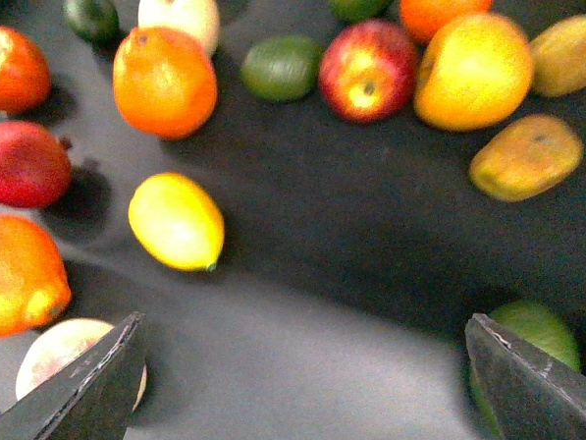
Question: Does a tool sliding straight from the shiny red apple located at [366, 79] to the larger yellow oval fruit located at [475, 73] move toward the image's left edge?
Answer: no

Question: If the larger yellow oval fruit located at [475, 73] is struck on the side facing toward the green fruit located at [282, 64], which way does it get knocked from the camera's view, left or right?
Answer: right

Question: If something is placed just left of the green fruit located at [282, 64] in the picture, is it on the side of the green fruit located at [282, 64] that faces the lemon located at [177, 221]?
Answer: yes

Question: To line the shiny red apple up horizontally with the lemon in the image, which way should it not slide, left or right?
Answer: right

